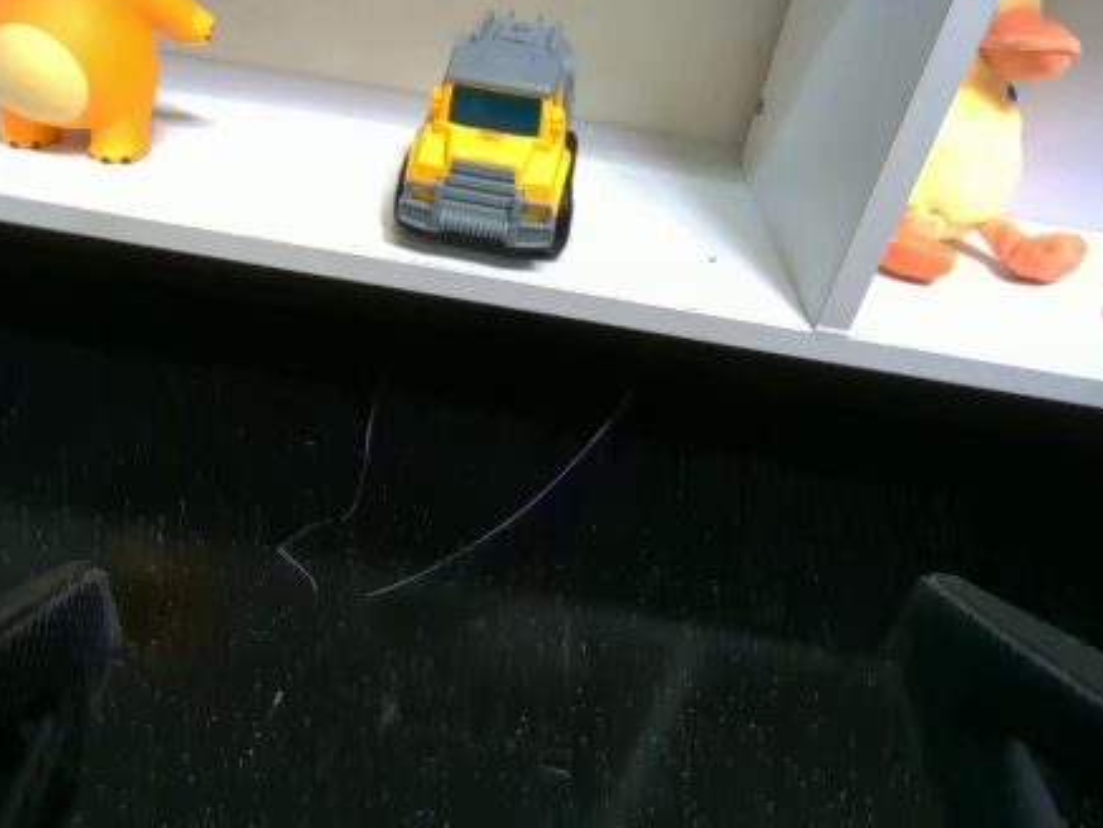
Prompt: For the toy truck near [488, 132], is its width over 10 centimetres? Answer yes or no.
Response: No

